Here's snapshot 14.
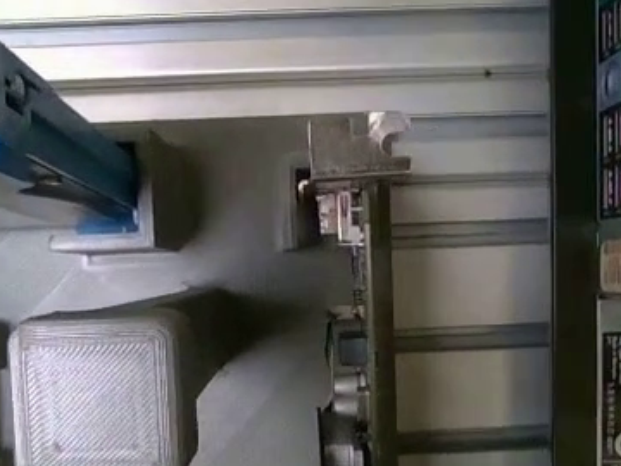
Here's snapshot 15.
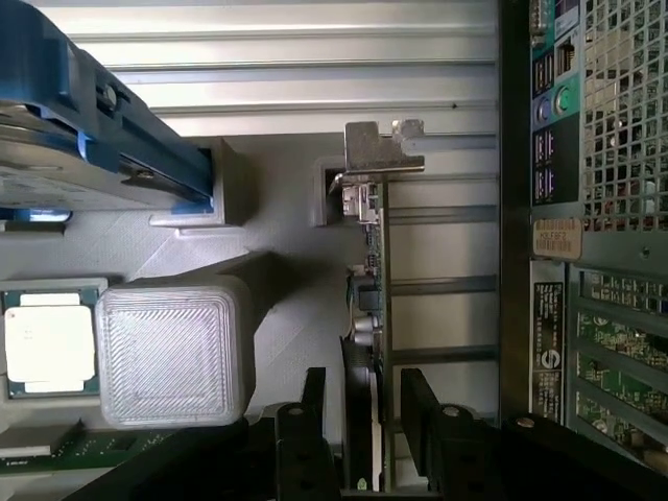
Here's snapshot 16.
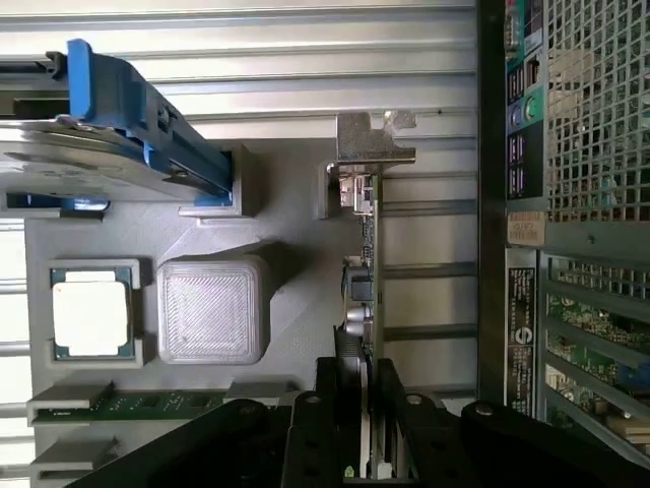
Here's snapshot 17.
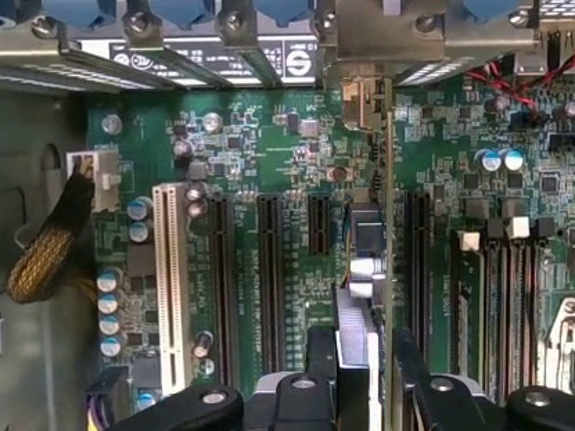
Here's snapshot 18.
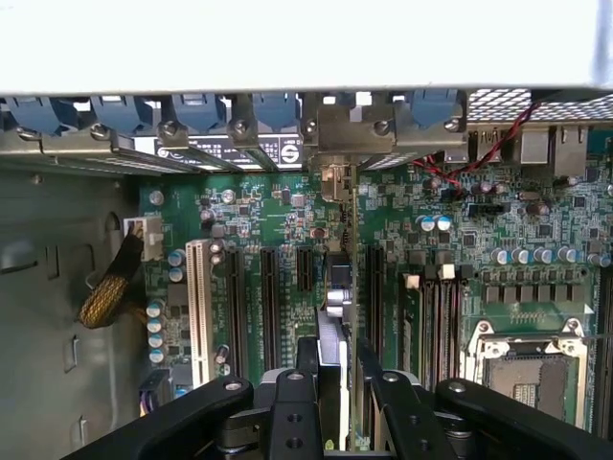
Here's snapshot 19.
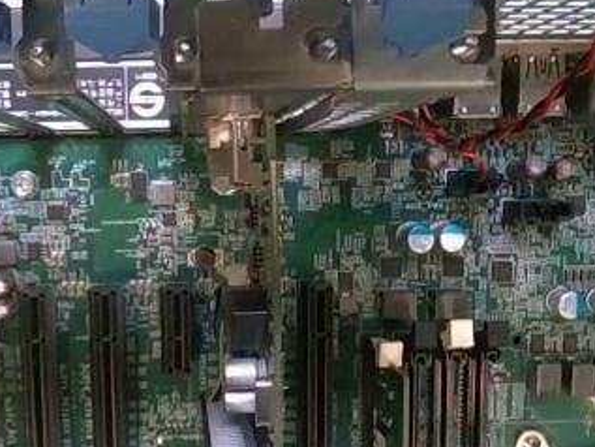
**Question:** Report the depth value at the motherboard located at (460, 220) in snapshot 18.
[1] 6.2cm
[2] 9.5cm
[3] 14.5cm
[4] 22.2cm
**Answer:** 4

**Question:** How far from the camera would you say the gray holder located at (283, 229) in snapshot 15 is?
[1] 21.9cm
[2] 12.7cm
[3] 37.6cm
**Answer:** 1

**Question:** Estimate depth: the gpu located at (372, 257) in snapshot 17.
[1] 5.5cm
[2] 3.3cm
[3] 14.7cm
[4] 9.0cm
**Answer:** 3

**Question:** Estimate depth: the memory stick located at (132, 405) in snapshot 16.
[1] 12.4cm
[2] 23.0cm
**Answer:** 2

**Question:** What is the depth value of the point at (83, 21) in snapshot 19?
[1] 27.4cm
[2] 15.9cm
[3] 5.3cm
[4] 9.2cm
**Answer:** 4

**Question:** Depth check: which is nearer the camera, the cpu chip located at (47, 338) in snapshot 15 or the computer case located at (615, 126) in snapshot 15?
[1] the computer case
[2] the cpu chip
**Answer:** 1

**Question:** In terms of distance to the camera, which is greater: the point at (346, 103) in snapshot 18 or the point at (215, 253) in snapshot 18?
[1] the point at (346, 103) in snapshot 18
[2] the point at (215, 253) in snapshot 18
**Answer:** 2

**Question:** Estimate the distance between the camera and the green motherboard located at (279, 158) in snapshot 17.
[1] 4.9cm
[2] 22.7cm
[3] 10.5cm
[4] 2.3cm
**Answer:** 2

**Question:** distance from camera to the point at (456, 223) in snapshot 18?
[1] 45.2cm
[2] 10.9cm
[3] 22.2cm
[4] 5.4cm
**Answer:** 3

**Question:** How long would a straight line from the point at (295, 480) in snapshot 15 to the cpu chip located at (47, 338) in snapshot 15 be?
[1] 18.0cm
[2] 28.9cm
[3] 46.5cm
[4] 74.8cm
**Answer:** 1

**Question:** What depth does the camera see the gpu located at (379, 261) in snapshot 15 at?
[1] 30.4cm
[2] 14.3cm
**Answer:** 2

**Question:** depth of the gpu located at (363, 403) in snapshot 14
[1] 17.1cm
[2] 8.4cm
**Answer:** 1

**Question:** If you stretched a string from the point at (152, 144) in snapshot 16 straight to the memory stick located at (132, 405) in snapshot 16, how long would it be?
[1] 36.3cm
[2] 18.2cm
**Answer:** 2

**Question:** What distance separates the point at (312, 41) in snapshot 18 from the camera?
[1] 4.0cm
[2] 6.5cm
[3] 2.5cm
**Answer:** 2

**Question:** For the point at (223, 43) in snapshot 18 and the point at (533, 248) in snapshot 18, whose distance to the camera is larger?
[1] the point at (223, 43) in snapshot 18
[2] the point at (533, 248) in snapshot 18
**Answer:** 2

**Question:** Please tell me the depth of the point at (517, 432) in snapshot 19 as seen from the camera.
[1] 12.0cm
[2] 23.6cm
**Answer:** 2

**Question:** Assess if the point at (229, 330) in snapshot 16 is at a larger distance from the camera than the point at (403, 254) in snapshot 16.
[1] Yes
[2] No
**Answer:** 2

